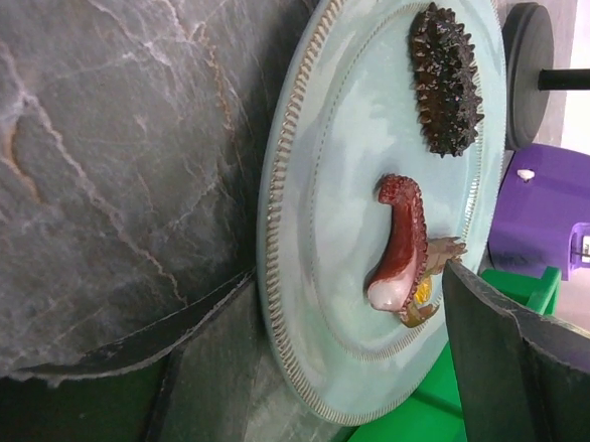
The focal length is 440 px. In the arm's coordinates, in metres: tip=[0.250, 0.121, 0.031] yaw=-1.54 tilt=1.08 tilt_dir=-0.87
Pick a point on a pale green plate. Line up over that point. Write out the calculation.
Pale green plate: pixel (345, 132)
Spot straight below the gripper: (310, 262)
Gap right in the picture ≈ 0.023 m
Gap up in the picture ≈ 0.045 m
Picture right, in the arm's axes = (cos(yaw), sin(yaw)) = (cos(-1.54), sin(-1.54)) = (0.031, -1.000)
Picture up, in the arm's axes = (-sin(yaw), cos(yaw)) = (1.000, 0.031)
Move = gap right · picture right + gap up · picture up = 0.023 · (0.031, -1.000) + 0.045 · (1.000, 0.031) = (0.046, -0.022) m
Target = tip + move = (0.250, 0.121) + (0.046, -0.022) = (0.296, 0.099) m
Distance to move = √(0.046² + (-0.022)²) = 0.051 m
Lined up before the move (within 0.02 m)? 0.051 ≥ 0.02, so no
